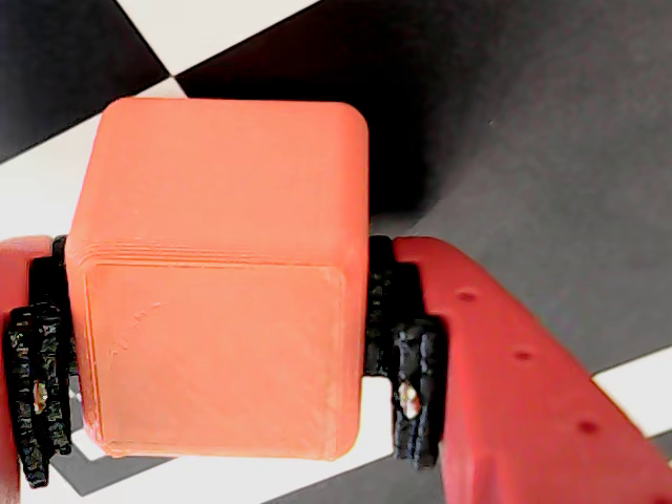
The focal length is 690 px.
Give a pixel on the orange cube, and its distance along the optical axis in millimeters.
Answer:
[221, 274], 104 millimeters

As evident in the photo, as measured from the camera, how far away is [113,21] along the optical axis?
132 millimetres

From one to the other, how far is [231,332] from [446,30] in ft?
0.237

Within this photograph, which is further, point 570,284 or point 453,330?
point 570,284

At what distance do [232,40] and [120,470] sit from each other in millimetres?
148

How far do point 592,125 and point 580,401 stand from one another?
0.078 meters

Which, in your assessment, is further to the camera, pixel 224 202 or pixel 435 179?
pixel 435 179

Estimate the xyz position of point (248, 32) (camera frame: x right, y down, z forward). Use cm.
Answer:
(-2.2, -4.2, 13.4)

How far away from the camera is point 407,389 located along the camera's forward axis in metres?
0.102

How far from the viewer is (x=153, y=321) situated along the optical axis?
10.7 cm

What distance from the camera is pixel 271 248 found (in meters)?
0.104

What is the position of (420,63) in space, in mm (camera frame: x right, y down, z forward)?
(12, -37, 138)

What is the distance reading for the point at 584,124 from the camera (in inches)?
5.71

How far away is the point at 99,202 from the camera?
10.7 centimetres

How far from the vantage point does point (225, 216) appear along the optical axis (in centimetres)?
10.7

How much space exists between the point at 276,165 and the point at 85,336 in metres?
0.041

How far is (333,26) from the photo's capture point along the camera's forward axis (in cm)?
13.4
